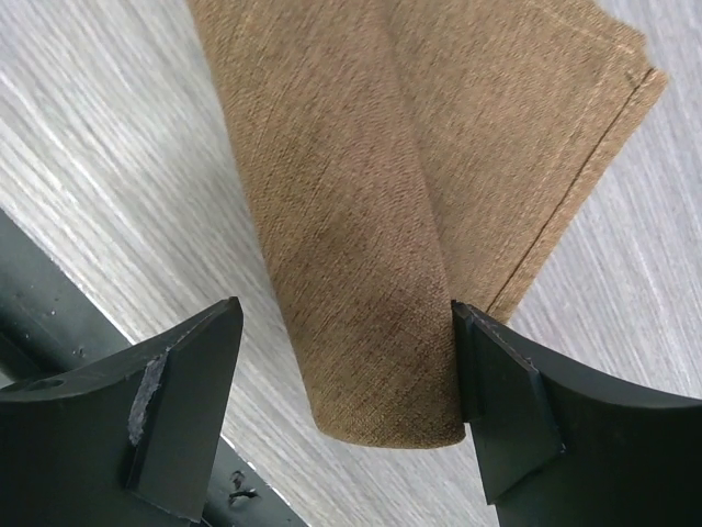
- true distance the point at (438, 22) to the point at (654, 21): 8.7 centimetres
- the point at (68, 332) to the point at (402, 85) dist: 16.0 centimetres
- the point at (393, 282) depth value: 12.8 centimetres
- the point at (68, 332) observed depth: 16.9 centimetres
